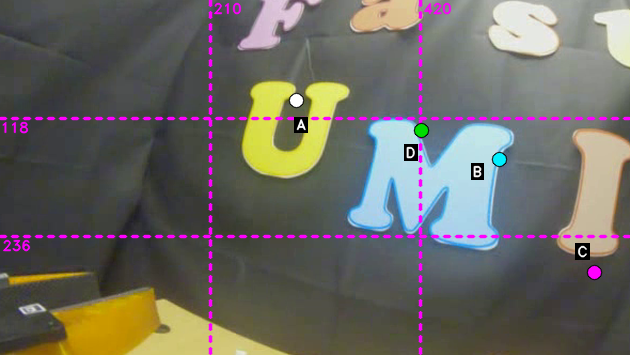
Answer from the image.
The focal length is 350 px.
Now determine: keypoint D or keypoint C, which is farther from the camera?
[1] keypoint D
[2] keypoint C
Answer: 1
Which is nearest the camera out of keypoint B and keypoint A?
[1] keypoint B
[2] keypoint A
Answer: 1
